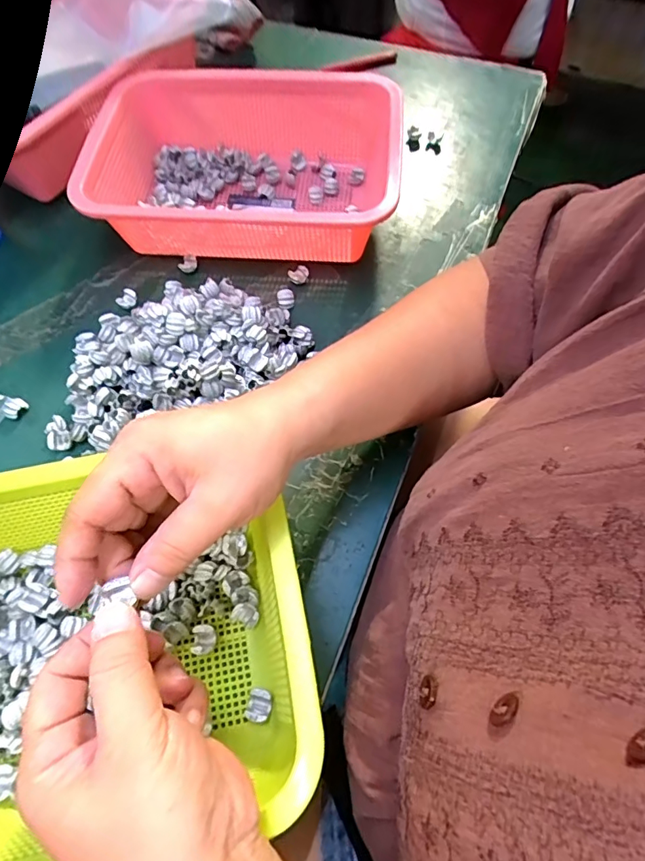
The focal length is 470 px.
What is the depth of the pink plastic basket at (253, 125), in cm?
43.6
